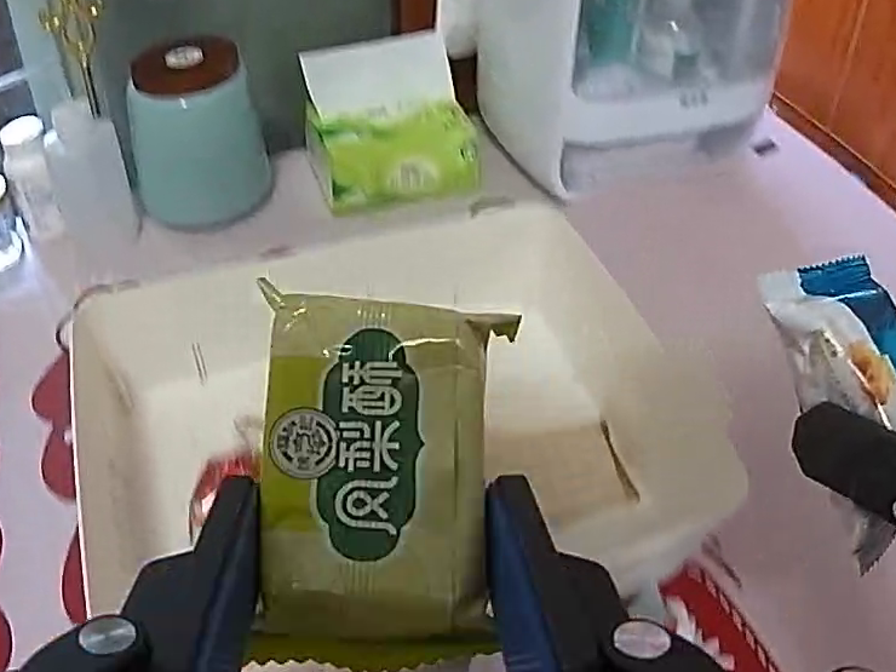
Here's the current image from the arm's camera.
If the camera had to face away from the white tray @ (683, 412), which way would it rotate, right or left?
left
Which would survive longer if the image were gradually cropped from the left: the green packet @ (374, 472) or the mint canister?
the green packet
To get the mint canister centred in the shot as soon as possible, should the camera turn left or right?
left
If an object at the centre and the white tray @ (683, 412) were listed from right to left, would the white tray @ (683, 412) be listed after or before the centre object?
before
